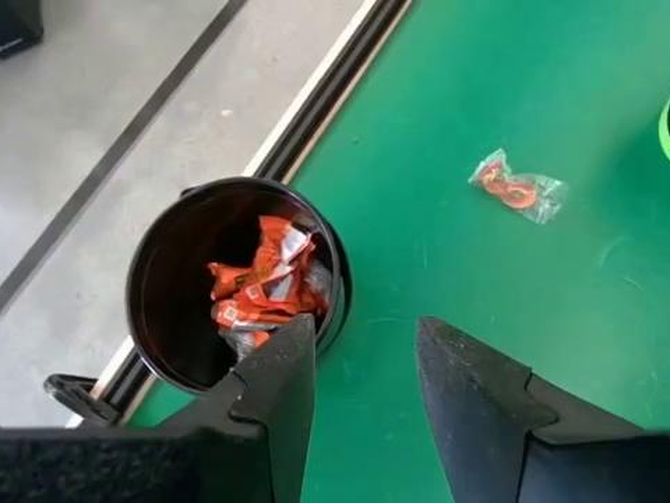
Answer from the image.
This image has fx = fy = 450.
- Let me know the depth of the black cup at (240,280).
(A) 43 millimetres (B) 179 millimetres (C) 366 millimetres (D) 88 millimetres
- C
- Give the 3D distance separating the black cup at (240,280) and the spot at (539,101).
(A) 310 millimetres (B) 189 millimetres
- A
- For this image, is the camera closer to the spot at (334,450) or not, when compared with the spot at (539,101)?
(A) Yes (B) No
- A
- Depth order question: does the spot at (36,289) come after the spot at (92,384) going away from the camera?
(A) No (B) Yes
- B
